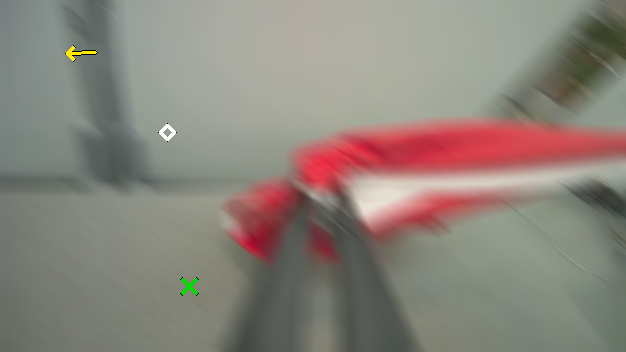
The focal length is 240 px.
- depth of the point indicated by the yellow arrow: 33.6 cm
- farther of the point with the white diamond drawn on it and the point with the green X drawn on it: the point with the white diamond drawn on it
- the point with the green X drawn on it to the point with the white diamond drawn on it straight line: 38.6 cm
